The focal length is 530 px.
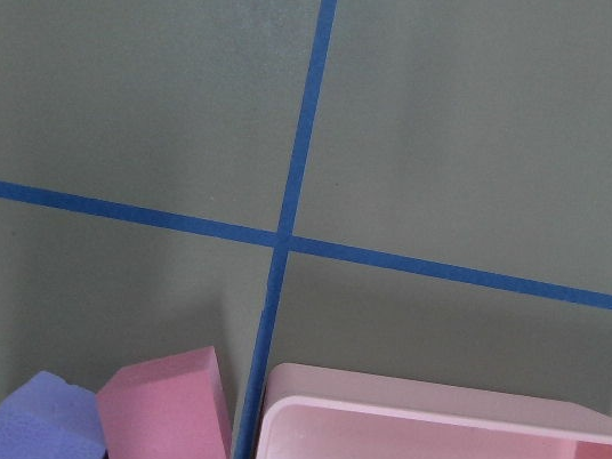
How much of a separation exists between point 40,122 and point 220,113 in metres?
0.110

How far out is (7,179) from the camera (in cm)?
32.5

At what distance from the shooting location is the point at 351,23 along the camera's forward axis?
34.9 centimetres

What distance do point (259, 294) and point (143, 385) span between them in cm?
9.6

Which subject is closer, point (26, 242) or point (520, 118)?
point (26, 242)

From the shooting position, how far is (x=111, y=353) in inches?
13.10

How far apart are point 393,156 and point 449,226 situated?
2.40 inches

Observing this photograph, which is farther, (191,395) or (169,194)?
(169,194)

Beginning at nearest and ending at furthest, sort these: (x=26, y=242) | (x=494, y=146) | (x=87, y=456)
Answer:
(x=87, y=456) < (x=26, y=242) < (x=494, y=146)

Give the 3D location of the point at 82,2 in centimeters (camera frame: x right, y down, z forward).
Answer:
(-13.8, -14.0, 32.9)

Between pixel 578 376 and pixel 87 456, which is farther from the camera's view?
pixel 578 376

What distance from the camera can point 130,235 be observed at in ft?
1.095

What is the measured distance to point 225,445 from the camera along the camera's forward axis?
0.294 metres

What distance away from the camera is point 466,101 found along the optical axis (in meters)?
0.359

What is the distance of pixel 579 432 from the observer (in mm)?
264

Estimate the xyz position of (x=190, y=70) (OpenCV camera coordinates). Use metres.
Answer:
(-0.073, -0.101, 0.337)

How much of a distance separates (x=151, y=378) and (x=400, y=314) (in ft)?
0.543

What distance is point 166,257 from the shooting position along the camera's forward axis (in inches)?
13.25

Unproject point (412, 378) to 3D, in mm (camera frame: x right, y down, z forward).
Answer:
(73, 102, 357)

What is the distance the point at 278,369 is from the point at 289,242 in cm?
8.2

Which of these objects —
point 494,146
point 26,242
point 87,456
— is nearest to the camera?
point 87,456

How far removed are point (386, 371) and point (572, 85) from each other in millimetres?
236

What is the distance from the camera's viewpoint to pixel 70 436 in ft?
0.901
